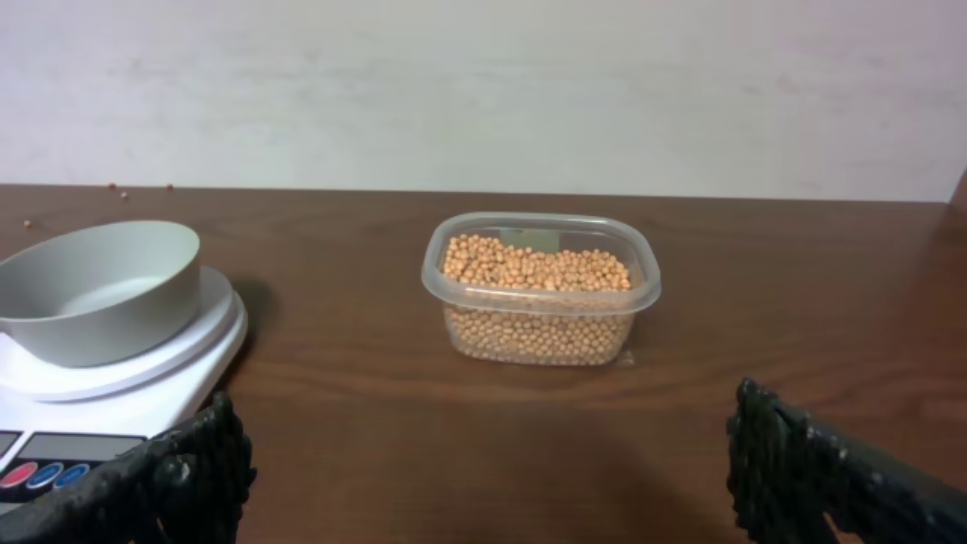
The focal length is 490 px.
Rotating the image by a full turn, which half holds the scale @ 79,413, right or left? Left.
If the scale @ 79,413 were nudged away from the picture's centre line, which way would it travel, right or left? Left.
